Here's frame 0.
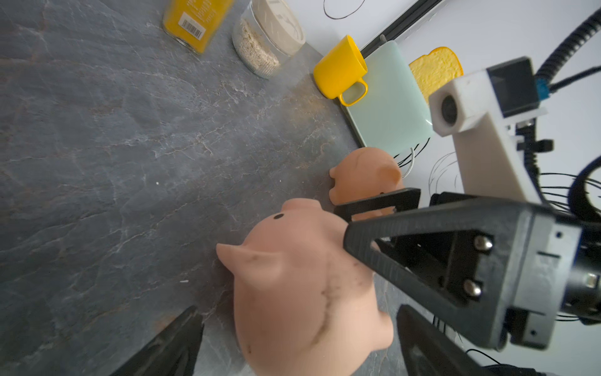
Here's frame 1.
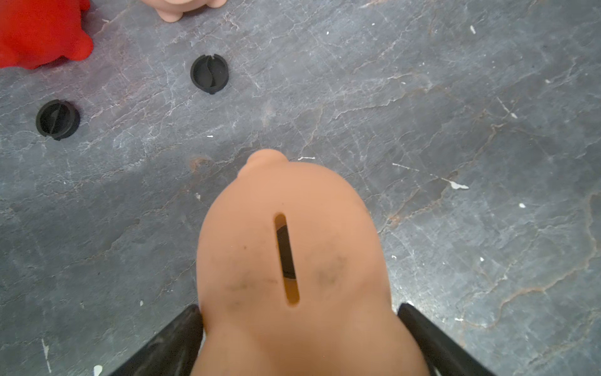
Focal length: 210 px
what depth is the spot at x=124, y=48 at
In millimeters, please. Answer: Approximately 212 millimeters.
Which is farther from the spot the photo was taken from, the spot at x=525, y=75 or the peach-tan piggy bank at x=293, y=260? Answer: The spot at x=525, y=75, by depth.
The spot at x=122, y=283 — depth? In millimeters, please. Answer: It's about 177 millimeters away.
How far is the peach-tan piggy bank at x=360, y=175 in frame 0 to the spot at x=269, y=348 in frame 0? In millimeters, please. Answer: Close to 233 millimeters.
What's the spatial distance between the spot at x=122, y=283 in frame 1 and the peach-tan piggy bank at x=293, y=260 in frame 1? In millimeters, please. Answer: Around 181 millimeters.
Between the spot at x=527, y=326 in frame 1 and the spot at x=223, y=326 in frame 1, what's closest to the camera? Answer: I'd say the spot at x=223, y=326 in frame 1.
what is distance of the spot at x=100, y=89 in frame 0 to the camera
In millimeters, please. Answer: Approximately 155 millimeters.
